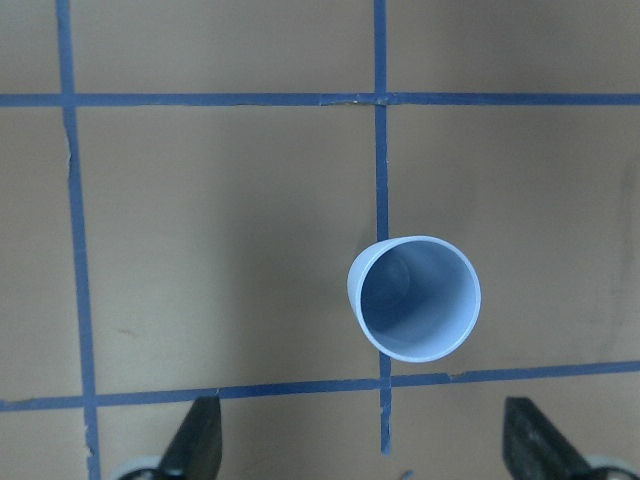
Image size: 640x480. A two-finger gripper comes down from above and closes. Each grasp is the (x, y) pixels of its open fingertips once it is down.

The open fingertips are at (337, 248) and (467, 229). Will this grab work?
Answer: No

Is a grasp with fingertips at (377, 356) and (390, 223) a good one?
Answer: Yes

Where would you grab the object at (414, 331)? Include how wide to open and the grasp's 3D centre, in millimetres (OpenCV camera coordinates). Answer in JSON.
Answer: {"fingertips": [[374, 351], [440, 235]], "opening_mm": 90, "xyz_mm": [57, 35, 314]}

